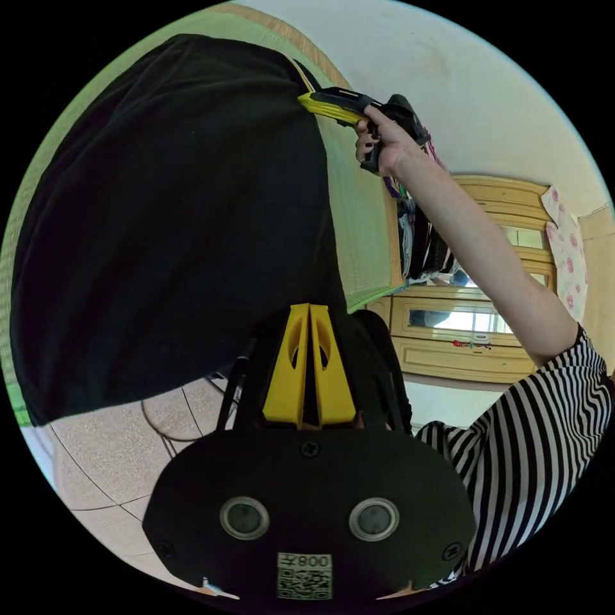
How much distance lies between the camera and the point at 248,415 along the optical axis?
6.1 centimetres

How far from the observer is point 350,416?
0.203 feet

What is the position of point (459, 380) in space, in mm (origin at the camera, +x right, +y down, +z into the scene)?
(1439, 628, 1309)

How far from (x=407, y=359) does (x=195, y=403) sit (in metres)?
1.789

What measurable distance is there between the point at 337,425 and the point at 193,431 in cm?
91.3

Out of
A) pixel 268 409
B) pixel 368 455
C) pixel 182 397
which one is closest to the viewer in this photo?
pixel 368 455

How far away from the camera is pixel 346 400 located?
0.222 feet

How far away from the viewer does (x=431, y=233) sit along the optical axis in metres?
0.928

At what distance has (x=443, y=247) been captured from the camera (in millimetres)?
906

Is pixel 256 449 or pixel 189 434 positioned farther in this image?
pixel 189 434

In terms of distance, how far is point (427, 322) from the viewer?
1469mm

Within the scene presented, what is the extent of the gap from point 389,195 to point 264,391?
1.086 metres

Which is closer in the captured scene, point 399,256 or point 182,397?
point 182,397

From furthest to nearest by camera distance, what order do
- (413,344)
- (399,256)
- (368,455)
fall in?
(413,344) > (399,256) > (368,455)

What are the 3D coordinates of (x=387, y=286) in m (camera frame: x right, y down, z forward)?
(0.309, -0.113, 0.676)

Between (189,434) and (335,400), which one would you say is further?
(189,434)

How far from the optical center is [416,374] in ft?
5.284

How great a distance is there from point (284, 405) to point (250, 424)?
0.015m

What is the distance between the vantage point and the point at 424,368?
1.533 m

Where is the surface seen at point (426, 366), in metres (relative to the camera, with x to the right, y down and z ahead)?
(1.144, 0.510, 1.519)

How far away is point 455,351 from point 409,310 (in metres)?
0.599

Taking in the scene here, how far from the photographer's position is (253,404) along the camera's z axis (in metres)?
0.065

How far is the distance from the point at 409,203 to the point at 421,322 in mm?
1064
